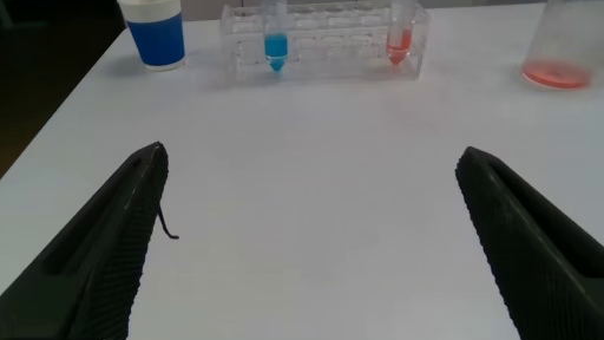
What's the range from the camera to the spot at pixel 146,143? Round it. Approx. 38 cm.
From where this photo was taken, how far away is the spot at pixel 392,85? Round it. Approx. 46 cm.
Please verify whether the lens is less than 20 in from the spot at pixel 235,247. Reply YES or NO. YES.
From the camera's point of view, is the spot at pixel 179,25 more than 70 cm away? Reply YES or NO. NO.
